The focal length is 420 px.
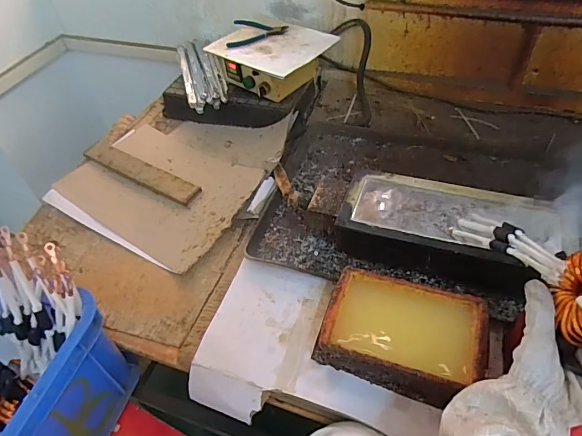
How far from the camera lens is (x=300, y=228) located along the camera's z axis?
75.8 cm

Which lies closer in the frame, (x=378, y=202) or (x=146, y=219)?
(x=378, y=202)

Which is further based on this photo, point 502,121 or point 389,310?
point 502,121

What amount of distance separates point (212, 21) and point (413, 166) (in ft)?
2.33

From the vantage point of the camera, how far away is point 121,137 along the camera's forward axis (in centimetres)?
101.6

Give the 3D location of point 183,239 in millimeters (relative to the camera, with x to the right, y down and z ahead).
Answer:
(-203, 40, 801)

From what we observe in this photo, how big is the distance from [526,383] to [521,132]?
672mm

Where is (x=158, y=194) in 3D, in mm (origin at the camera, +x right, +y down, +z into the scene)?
(-276, -49, 880)

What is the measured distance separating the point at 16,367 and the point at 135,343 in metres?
0.16

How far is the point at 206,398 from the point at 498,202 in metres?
0.52

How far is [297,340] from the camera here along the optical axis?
61.5 cm

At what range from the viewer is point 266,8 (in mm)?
1065

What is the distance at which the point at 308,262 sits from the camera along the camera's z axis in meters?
0.70

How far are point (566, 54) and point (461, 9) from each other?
0.24 meters

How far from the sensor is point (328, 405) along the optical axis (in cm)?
54.9

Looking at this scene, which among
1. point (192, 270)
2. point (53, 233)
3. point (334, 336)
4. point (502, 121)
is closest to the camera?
point (334, 336)

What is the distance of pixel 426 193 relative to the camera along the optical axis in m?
0.68

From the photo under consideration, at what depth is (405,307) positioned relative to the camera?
1.888 feet

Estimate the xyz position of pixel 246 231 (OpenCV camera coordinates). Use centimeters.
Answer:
(-8.5, 2.6, 80.2)

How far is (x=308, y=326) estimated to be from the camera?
62.7 centimetres

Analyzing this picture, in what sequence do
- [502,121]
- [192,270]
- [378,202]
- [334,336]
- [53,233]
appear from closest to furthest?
1. [334,336]
2. [378,202]
3. [192,270]
4. [53,233]
5. [502,121]

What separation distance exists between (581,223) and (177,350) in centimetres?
61.8

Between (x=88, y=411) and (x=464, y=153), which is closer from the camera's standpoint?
(x=88, y=411)
